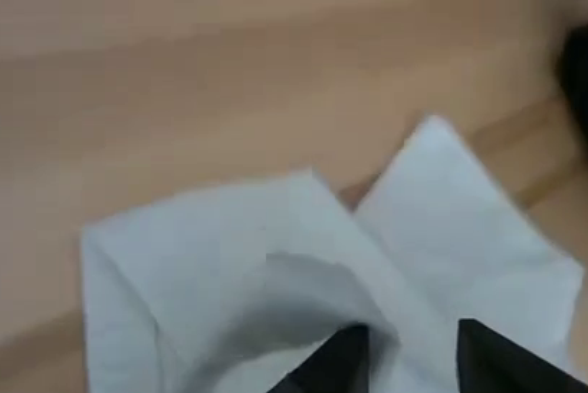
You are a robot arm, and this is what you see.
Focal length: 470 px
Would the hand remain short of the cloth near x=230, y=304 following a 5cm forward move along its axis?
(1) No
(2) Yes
2
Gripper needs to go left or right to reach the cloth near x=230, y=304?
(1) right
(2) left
2
